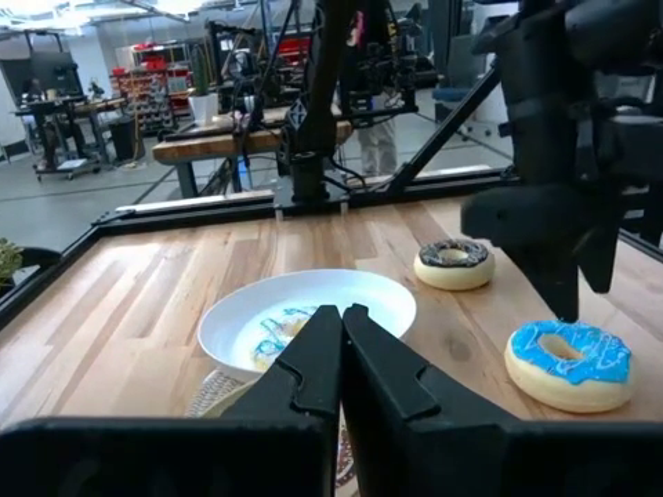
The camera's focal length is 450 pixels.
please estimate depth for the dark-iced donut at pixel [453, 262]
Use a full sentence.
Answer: Looking through the camera, the dark-iced donut at pixel [453, 262] is about 47.3 cm away.
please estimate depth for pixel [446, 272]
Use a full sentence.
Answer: Looking through the camera, pixel [446, 272] is about 47.0 cm away.
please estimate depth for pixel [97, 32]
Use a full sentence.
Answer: Looking through the camera, pixel [97, 32] is about 425.3 cm away.
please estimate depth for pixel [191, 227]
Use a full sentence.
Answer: Looking through the camera, pixel [191, 227] is about 76.4 cm away.
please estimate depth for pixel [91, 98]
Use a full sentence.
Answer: Looking through the camera, pixel [91, 98] is about 430.9 cm away.
